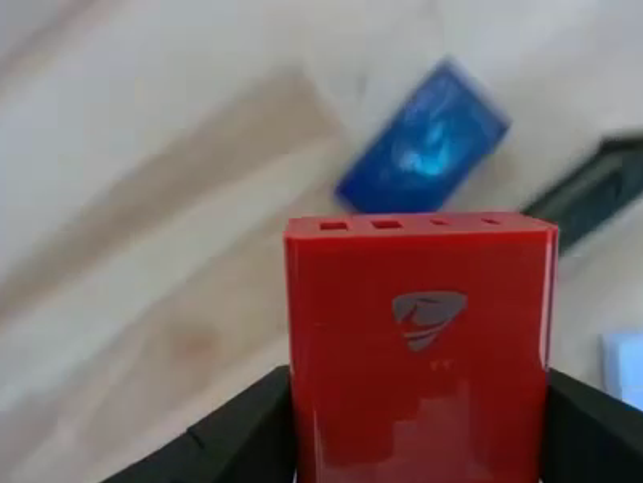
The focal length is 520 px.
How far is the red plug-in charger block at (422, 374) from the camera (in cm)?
8.8
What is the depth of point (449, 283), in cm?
8.4
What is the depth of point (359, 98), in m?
0.189
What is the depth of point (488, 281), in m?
0.085
